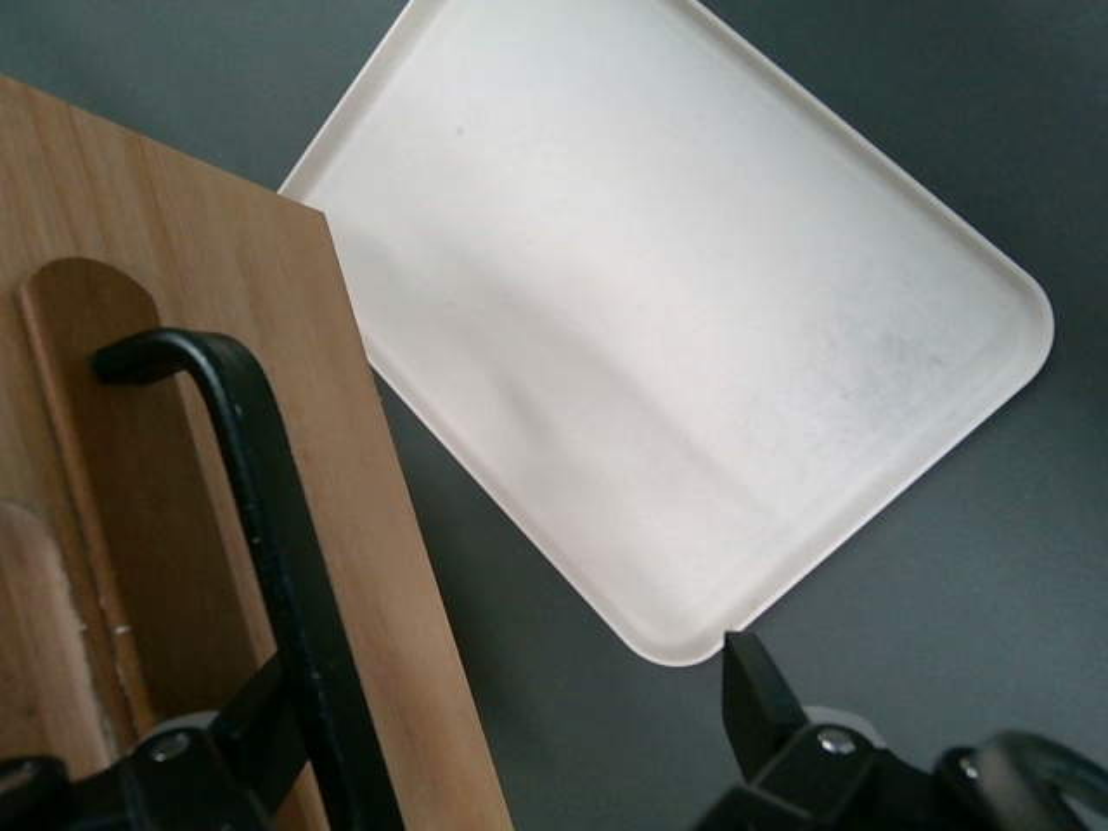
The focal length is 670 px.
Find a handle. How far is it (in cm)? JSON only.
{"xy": [262, 470], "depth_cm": 11.9}
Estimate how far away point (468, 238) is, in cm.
39.7
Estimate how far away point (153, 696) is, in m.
0.126
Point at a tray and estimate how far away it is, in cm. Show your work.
Location: (693, 295)
Opposite edges: (444, 443), (818, 101)
Size in the image = √((818 - 444)² + (443 - 101)²) = 507 px
True size ≈ 27.6 cm
Distance = focal length · true size / size in the image = 670 · 27.6 / 507 = 36.5 cm
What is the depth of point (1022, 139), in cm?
30.6
